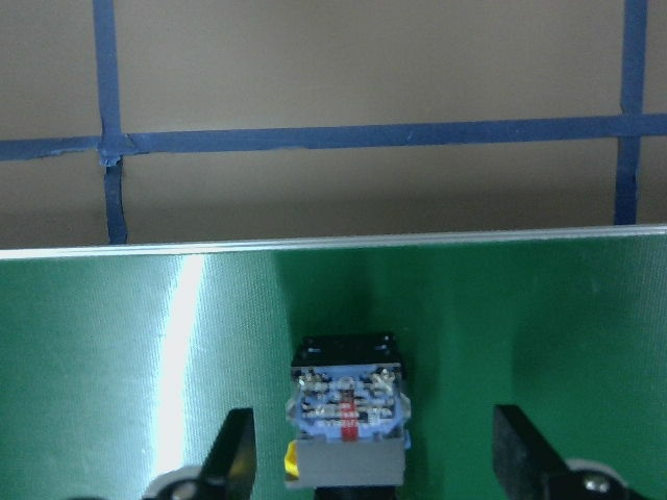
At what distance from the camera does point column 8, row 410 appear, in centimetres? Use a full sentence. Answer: Point column 8, row 410 has a depth from the camera of 18.0 cm.
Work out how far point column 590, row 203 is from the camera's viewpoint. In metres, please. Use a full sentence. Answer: In this image, the depth of point column 590, row 203 is roughly 0.229 m.
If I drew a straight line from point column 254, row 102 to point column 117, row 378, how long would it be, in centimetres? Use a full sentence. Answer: Point column 254, row 102 and point column 117, row 378 are 13.6 cm apart.
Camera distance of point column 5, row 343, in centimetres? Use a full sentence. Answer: From the lens, point column 5, row 343 is about 17.8 cm away.
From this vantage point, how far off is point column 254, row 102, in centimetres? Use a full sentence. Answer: The distance between the lens and point column 254, row 102 is 23.1 cm.
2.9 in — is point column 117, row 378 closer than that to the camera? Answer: No
